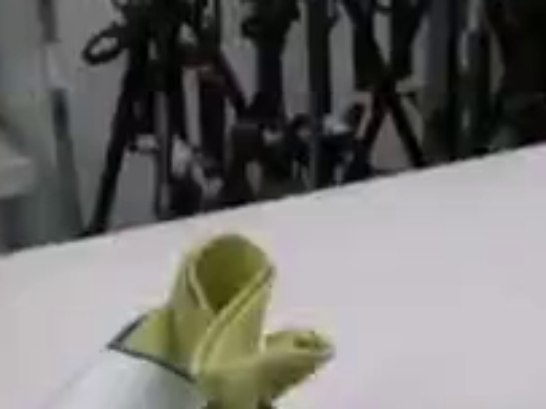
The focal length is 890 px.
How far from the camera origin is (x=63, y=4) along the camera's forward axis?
1.535m

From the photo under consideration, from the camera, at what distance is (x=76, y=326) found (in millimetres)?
498

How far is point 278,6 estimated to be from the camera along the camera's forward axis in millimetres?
1278

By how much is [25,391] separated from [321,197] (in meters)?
0.314

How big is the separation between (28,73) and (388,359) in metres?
0.744

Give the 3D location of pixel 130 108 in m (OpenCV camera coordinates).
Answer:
(-0.221, -0.146, 1.348)

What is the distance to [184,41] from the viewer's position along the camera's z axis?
1.186m

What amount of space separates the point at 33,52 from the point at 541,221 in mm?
619

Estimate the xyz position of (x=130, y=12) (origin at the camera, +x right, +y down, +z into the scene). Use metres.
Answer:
(-0.212, -0.282, 1.291)

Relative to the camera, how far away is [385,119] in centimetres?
167.2

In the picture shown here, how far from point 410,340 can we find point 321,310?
0.059 m

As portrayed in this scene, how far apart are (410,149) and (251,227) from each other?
3.160 ft

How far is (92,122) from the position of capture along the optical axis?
59.98 inches

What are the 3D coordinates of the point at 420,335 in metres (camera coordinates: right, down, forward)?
(0.075, 0.068, 0.470)

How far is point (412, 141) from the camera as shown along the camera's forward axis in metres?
1.551

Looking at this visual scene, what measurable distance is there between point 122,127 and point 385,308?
0.937m

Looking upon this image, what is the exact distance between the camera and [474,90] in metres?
1.440

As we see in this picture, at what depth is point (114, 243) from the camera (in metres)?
0.618
